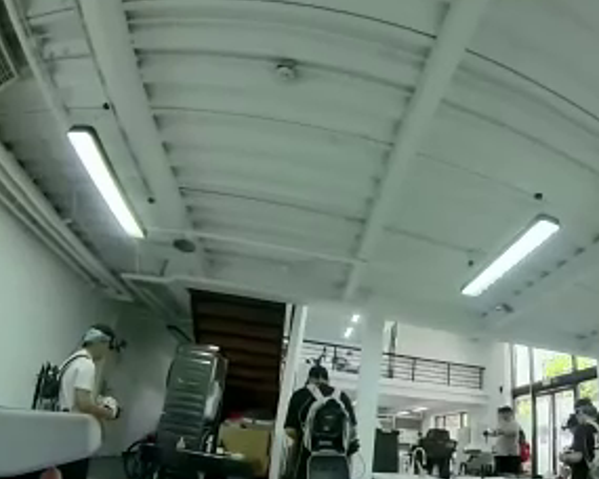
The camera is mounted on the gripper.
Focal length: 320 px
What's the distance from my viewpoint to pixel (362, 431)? Pixel (362, 431) sits about 2.68 m away.
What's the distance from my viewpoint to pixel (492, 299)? Pixel (492, 299) sits about 3.09 m away.
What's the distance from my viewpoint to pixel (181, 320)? Pixel (181, 320) sits about 4.79 m away.
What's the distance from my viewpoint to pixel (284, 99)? Pixel (284, 99) sits about 1.88 m away.
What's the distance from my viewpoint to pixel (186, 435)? Pixel (186, 435) sits about 2.87 m away.
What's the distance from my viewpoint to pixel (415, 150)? Pixel (415, 150) sits about 1.74 m away.
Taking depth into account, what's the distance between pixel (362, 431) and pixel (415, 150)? Roughly 2.58 m.
